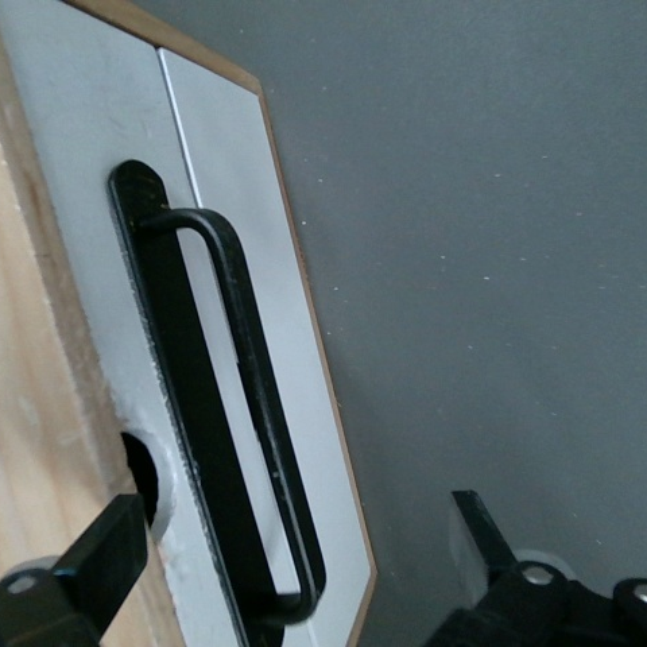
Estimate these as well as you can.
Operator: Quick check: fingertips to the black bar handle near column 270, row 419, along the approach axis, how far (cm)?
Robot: 3 cm
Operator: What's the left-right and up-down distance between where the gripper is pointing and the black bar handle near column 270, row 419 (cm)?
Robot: 1 cm to the left, 3 cm up
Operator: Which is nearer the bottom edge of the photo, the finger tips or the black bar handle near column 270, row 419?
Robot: the finger tips
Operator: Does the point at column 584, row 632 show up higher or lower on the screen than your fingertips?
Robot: lower
